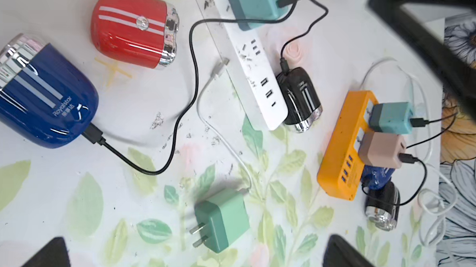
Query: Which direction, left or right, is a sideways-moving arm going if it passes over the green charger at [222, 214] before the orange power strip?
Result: Right.
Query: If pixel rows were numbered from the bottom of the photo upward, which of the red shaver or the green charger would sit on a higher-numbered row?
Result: The red shaver.
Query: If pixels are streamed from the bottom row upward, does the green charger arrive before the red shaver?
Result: Yes.
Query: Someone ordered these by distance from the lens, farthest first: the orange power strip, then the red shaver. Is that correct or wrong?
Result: Correct.
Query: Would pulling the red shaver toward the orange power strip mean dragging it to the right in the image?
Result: Yes.
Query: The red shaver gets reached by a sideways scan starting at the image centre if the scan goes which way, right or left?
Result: Left.
